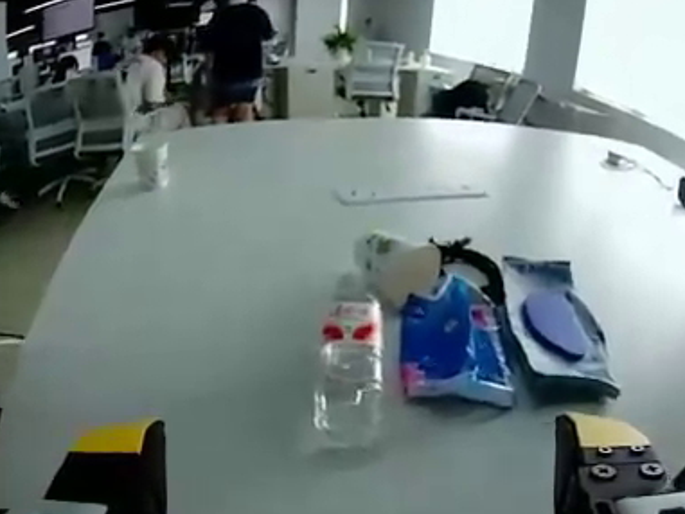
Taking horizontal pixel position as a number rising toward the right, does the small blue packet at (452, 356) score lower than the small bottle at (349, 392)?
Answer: no
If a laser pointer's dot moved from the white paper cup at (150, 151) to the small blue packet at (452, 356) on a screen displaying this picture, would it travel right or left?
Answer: right
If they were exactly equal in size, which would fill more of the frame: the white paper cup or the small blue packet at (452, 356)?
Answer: the small blue packet
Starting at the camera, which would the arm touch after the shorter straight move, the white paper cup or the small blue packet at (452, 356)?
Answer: the small blue packet
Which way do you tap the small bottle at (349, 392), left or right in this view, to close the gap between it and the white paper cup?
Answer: left
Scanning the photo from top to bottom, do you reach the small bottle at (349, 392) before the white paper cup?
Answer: no
